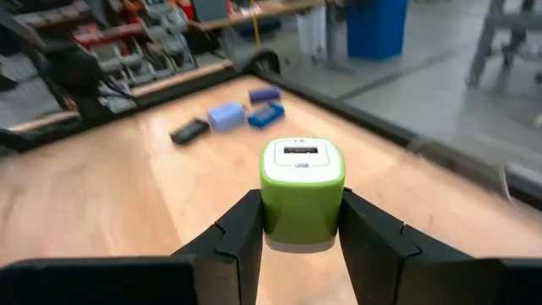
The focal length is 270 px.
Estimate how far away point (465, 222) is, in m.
0.260
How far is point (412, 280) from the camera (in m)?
0.056
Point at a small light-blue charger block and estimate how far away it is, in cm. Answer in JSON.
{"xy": [224, 115], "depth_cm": 45.7}
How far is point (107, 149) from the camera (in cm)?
46.9
